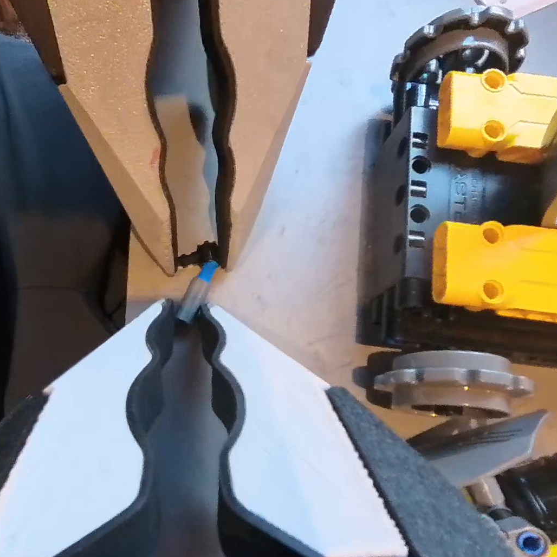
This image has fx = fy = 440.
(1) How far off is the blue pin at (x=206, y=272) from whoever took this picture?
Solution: It's roughly 6.0 inches from the lens.
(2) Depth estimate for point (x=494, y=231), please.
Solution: Depth: 5.5 inches.
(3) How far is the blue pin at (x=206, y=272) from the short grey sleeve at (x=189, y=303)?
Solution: Estimated: 0.5 inches.
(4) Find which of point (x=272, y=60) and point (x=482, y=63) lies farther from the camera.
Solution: Point (x=482, y=63) is farther.
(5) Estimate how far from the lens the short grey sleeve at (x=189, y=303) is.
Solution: The camera is 5.8 inches from the short grey sleeve at (x=189, y=303).
